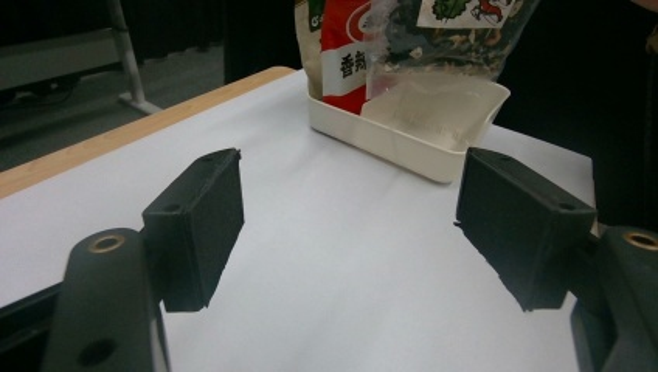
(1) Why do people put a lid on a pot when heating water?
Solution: A lid keeps the heat in, so the water boils sooner.
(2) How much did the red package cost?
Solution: Can't tell from the photo.
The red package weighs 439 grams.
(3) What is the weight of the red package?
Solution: The red package weighs 439 grams.
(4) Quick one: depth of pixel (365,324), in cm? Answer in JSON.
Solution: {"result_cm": 26}
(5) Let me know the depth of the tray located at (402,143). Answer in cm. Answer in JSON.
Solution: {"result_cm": 40}
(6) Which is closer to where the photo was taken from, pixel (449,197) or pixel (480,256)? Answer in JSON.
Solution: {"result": "pixel (480,256)"}
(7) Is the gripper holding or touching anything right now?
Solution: No, there is nothing between its fingers.
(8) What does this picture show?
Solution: Two dark gripper fingers are open over a white tabletop, with a cream-coloured tray of packaged goods towards the back.
